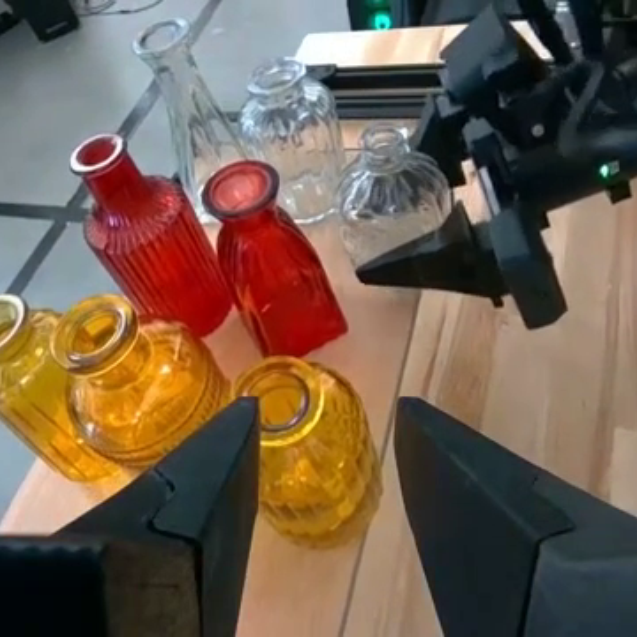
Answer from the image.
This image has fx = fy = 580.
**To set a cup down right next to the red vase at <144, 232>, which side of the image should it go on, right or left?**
Left

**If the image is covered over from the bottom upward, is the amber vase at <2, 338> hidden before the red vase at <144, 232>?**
Yes

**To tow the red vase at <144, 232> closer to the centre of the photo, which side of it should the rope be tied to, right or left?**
Right

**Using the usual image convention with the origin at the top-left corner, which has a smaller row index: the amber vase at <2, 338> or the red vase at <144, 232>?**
The red vase

